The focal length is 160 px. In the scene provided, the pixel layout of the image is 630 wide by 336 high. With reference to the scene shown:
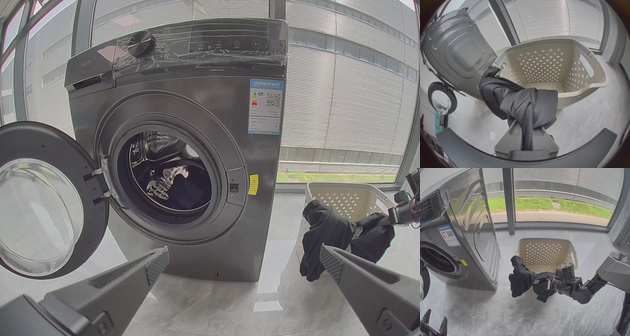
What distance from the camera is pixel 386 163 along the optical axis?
0.93m

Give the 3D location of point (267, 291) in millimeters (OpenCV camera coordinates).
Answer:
(208, 496, 513)

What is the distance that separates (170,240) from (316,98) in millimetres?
1194

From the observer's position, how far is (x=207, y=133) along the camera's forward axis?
0.35 meters

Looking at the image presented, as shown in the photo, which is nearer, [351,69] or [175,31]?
[175,31]

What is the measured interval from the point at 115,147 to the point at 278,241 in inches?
32.11

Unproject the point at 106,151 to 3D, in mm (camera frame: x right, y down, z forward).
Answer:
(-298, -46, 430)

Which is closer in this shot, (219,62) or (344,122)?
(219,62)

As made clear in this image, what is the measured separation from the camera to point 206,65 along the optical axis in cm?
28.0

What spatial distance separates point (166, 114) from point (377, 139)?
62.54 inches

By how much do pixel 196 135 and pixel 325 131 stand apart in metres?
1.09

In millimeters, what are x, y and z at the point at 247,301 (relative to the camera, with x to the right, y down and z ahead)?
(121, 511, 490)

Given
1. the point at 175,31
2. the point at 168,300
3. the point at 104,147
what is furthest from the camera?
the point at 168,300

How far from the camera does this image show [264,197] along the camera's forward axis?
37.4 cm

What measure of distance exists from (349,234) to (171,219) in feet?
1.84

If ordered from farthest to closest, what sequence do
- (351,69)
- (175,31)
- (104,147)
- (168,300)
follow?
1. (351,69)
2. (168,300)
3. (104,147)
4. (175,31)

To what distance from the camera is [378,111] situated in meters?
0.80

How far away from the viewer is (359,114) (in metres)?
0.86

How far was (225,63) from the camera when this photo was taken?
0.27m

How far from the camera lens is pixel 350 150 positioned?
3.227 ft

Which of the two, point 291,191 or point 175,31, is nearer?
point 175,31

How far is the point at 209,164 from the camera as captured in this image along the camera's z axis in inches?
14.68

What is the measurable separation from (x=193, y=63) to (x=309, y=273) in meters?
0.65
